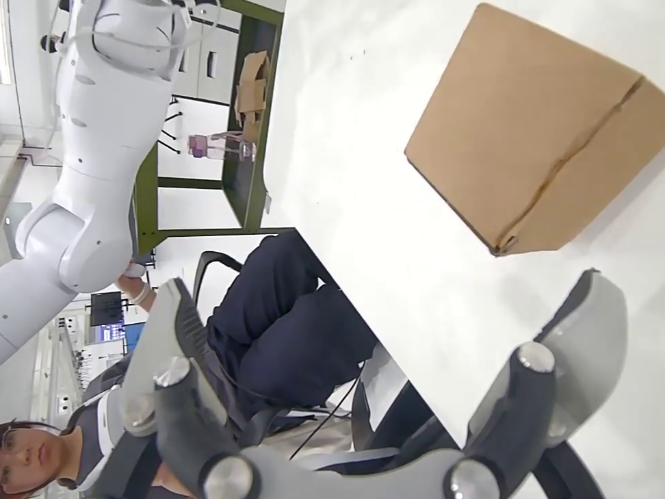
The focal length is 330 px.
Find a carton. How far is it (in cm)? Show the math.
Location: (540, 144)
Edge pixels: (448, 203), (596, 51)
Size in pixels = sqrt((596 - 448)^2 + (203 - 51)^2) = 212 px
Actual size: about 8.2 cm
Depth = focal length * actual size / size in pixels = 330 * 8.2 / 212 = 12.8 cm
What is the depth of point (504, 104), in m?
0.14
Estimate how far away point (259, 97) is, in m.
0.90
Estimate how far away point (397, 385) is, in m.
0.77
